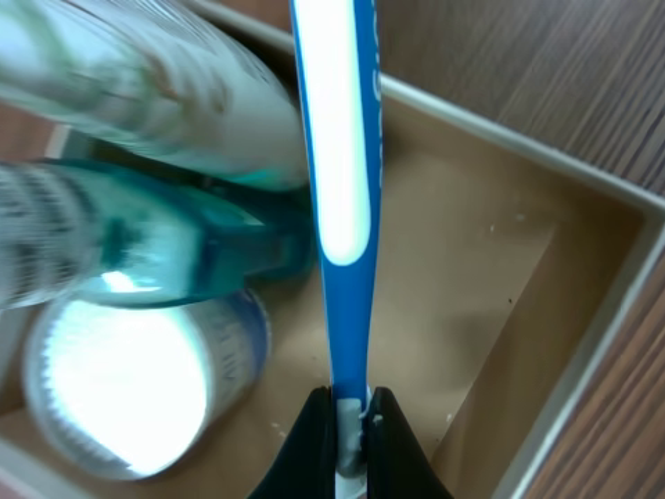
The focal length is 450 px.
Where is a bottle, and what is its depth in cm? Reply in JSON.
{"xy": [47, 229], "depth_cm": 9.1}
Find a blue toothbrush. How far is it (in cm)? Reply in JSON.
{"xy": [334, 22], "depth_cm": 6.3}
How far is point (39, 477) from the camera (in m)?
0.168
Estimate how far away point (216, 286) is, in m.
0.129
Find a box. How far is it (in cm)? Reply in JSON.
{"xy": [522, 240], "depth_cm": 22.4}
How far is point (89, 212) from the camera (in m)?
0.103
